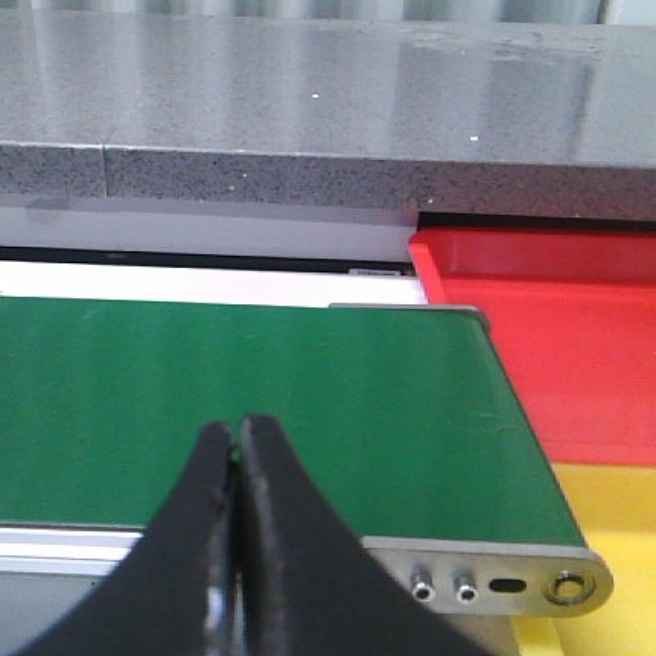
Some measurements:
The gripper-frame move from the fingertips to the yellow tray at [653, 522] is 7.1 inches to the right, 5.9 inches down and 6.9 inches forward.
